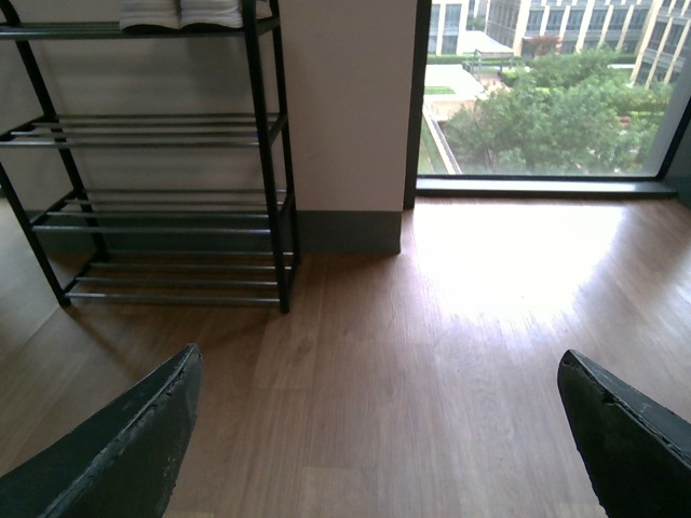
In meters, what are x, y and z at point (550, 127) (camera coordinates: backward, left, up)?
(-1.235, -0.590, 0.394)

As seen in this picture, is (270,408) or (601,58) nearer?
(270,408)

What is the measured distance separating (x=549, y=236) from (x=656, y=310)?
31.4 centimetres

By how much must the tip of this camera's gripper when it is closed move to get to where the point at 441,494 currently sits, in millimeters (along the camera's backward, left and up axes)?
(-474, -120, -288)

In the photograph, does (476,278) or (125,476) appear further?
(476,278)

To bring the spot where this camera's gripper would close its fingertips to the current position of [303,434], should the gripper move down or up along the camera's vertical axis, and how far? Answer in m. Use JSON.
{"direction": "down", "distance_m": 0.236}

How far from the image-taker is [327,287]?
94.8cm

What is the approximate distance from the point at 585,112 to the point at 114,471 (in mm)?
1424

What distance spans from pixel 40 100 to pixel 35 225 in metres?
0.251

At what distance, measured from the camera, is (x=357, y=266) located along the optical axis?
1015 mm

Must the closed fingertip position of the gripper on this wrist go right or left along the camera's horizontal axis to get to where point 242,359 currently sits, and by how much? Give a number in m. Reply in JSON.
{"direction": "left", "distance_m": 0.195}

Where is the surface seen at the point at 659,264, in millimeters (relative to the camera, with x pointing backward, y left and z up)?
(-1013, -745, -2)

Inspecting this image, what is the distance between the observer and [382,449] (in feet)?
2.066

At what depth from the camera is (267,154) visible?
0.693m

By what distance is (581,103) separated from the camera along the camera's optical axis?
3.915 ft

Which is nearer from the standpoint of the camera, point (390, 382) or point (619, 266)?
point (390, 382)

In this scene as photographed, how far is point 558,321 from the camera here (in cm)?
85.7

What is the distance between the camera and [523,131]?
124.4 cm

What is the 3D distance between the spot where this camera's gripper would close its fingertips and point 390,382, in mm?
658

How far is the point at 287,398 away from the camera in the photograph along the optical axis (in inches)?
27.75

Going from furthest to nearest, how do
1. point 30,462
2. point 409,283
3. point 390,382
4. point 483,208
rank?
point 483,208 → point 409,283 → point 390,382 → point 30,462

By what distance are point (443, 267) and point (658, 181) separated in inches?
31.91

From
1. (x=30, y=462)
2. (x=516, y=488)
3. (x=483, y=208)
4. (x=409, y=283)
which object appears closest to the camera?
(x=30, y=462)

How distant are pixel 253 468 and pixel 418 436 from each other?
24.6 centimetres

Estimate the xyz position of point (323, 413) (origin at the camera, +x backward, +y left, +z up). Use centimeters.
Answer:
(-68.1, 3.6, -23.8)

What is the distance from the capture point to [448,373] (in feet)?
2.444
